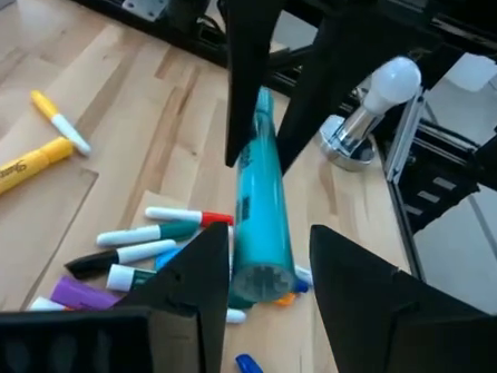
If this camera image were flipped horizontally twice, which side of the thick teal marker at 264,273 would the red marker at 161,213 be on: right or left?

left

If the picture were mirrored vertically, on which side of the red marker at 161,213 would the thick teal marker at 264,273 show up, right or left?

right

